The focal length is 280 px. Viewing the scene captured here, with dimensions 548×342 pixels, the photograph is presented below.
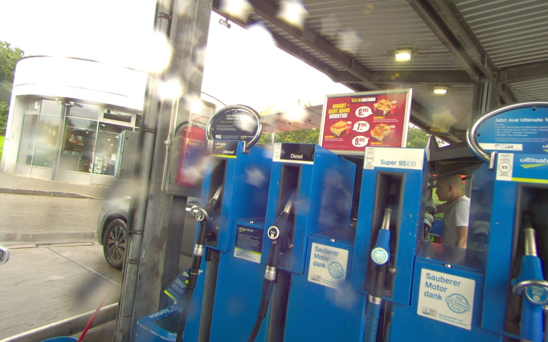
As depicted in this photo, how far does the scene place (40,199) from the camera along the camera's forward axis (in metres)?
8.48

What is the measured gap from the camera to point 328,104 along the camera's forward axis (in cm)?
134

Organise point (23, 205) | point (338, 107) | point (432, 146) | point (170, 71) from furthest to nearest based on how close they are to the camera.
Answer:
point (432, 146) → point (23, 205) → point (170, 71) → point (338, 107)

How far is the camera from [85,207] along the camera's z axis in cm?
818

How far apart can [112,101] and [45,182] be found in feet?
13.9

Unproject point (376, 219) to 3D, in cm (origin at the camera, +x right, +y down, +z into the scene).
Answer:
(83, 32, 229)

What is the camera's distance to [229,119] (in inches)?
52.3

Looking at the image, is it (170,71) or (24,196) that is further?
(24,196)

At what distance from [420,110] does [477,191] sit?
405 millimetres

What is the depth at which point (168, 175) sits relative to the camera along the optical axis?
1805mm

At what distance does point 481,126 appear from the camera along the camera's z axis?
7.26m

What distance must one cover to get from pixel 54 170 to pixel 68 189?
3400 millimetres

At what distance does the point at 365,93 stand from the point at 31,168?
1679 cm

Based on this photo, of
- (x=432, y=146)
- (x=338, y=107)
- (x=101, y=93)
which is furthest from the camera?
(x=432, y=146)

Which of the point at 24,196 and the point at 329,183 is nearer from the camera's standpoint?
the point at 329,183

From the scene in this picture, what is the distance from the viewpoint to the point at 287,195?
182cm

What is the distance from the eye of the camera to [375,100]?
1.40m

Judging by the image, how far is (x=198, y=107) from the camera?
1938 mm

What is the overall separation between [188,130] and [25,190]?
1025 cm

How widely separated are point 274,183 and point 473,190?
0.96m

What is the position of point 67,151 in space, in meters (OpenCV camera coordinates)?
(-10.03, -1.25, 13.57)

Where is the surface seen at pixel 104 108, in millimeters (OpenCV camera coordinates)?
(-7934, -3170, 13121)

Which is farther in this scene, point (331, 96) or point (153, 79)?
point (153, 79)
